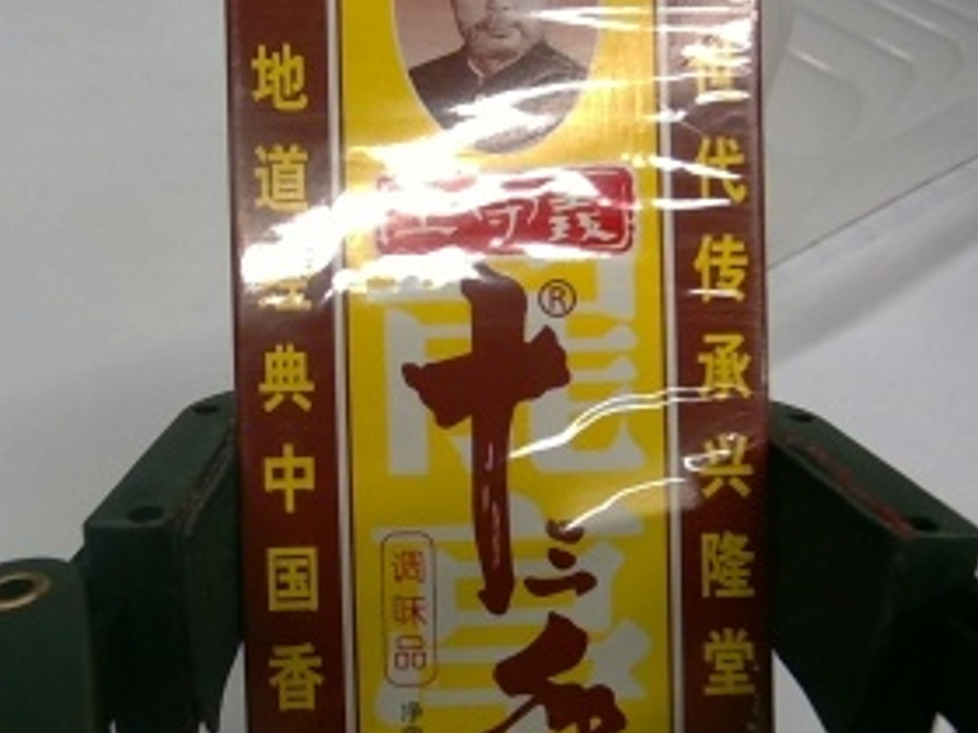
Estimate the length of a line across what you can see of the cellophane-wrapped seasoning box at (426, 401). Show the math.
Real span: about 5.2 cm
Opposite edges: (238, 405), (765, 396)
Span in the image = sqrt((765 - 238)^2 + (405 - 396)^2) = 527 px
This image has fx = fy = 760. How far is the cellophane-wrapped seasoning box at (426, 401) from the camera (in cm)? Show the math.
Depth = focal length * real span / span in the image = 760 * 5.2 / 527 = 7.5 cm
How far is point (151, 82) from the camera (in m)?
0.304
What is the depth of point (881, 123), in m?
0.218
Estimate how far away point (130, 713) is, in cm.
6.8
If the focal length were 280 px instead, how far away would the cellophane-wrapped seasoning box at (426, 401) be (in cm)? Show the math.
Depth = focal length * real span / span in the image = 280 * 5.2 / 527 = 2.8 cm
